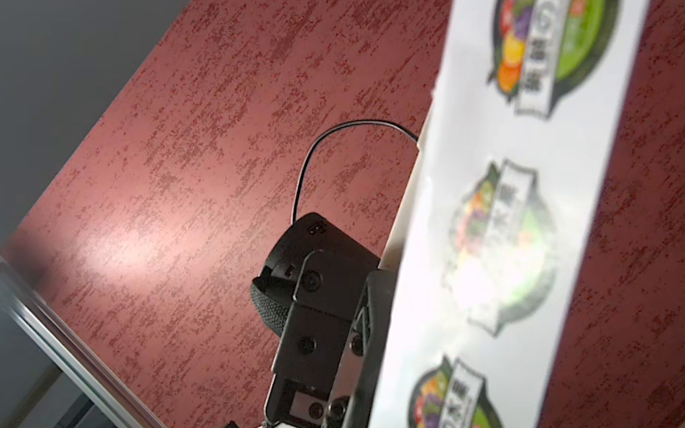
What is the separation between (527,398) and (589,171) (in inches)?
1.18

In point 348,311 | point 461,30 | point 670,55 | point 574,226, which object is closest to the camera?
point 574,226

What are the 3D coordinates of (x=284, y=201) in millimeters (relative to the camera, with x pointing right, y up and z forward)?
(-81, 16, 784)

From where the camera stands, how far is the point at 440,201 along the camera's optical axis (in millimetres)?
75

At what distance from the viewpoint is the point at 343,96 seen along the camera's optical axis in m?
0.757

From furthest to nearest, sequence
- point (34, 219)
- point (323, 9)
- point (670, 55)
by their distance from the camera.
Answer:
1. point (34, 219)
2. point (323, 9)
3. point (670, 55)

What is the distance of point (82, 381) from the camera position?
2.765 feet

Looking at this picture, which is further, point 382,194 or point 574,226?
point 382,194

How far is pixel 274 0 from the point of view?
0.783 metres

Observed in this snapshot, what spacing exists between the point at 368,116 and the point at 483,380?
0.697 metres

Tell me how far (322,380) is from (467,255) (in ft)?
0.416

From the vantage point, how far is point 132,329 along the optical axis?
854 millimetres

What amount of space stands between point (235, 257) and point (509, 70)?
0.765 metres

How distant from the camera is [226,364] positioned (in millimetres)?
813

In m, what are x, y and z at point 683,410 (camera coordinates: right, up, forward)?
(0.507, -0.272, 0.624)

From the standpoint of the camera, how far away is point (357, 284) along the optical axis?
183 mm

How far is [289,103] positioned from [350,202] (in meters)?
0.168

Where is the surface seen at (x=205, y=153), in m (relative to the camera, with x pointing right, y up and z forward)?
(-0.201, 0.085, 0.816)

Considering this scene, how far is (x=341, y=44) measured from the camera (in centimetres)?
75.7

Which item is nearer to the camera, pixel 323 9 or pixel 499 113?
pixel 499 113

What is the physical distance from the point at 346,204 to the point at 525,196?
695 millimetres

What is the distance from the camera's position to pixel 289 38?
778 millimetres

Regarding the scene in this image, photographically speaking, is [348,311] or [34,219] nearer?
[348,311]
